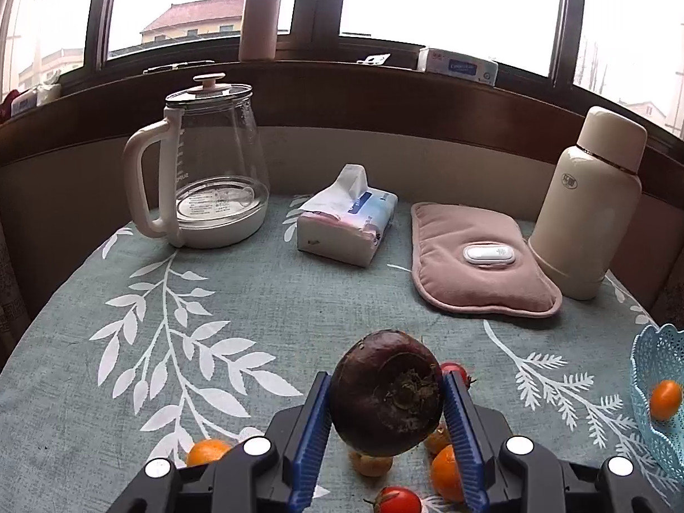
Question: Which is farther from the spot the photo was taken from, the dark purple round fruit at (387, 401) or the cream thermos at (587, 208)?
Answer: The cream thermos.

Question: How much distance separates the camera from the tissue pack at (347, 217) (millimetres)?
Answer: 378 mm.

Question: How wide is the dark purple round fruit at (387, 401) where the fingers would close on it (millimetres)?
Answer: 41 mm.

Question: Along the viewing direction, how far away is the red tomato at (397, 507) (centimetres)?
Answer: 16.7 cm.

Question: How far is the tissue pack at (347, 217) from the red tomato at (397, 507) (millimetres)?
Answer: 298 mm.

